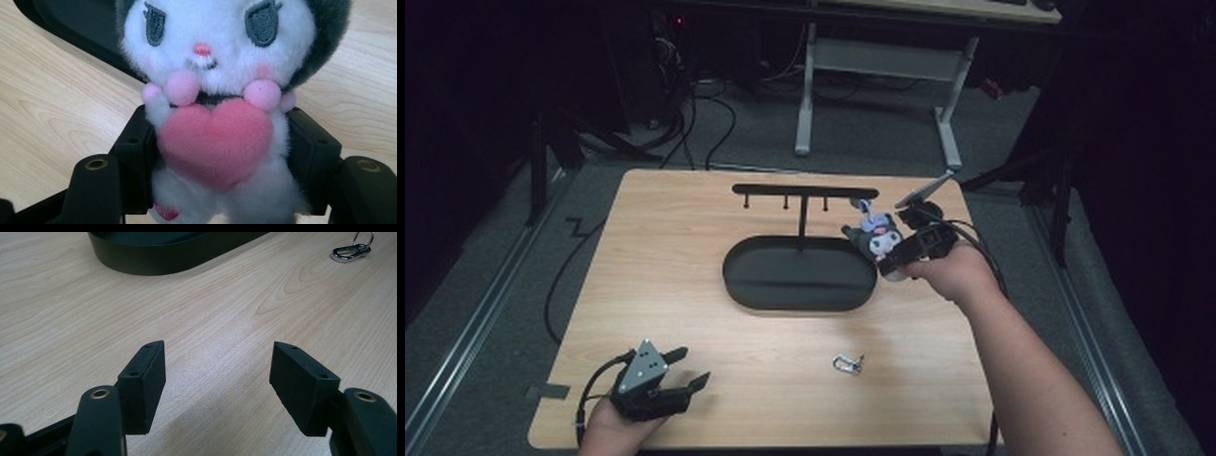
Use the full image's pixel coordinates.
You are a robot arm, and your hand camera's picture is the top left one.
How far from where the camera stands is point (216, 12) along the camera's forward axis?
0.225ft

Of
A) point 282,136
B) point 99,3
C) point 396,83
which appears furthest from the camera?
point 99,3

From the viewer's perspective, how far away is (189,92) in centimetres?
7.6

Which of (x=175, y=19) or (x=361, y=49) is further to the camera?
(x=361, y=49)

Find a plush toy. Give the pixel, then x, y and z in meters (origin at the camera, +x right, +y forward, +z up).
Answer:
(219, 77), at (0.006, 0.076, 0.010)

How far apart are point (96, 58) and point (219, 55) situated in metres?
0.231

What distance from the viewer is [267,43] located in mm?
72

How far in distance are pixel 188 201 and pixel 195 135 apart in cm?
2.2

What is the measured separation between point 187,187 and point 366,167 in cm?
5.1

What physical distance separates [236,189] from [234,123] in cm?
2.1

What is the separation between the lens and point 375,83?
0.216 metres

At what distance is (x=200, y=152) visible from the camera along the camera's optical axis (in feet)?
0.246

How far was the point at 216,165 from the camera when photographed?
7.4 cm

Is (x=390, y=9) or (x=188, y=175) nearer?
(x=188, y=175)

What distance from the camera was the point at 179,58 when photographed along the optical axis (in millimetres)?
75

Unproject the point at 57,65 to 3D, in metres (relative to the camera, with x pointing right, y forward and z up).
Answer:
(-0.156, 0.279, 0.051)

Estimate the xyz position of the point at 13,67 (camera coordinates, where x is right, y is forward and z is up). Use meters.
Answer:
(-0.216, 0.291, 0.051)

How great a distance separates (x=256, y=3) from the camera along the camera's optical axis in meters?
0.069
